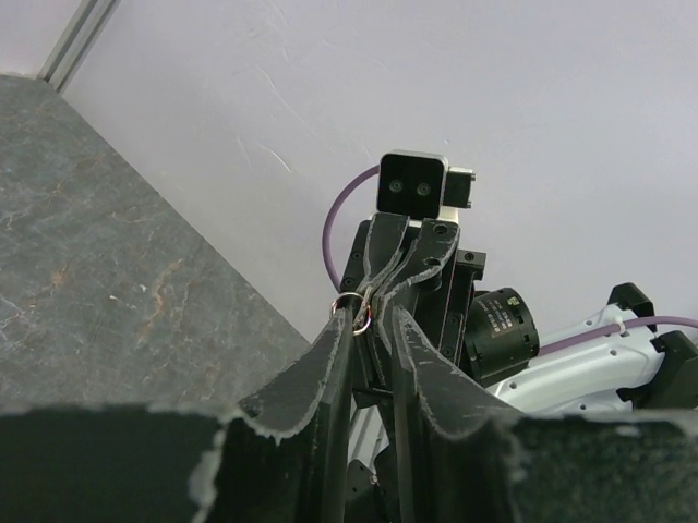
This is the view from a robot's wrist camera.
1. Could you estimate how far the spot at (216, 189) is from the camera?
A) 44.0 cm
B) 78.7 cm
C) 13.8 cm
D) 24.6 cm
B)
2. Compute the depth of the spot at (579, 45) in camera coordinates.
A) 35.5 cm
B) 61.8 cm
B)
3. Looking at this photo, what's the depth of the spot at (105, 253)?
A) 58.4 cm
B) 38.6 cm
A)
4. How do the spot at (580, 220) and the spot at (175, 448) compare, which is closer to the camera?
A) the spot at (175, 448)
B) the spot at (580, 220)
A)
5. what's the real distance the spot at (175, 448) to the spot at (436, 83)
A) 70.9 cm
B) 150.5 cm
A)
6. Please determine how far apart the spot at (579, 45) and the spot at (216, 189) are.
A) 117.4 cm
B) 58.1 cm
B)
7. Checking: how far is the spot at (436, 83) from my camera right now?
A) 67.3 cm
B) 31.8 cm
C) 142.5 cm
A)
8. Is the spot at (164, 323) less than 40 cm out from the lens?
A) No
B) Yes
A)
